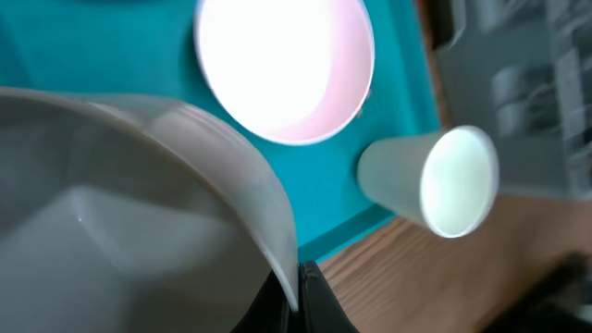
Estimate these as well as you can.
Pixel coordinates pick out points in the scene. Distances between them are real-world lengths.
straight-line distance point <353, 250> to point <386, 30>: 20.8 centimetres.
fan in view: No.
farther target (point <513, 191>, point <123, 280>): Point <513, 191>.
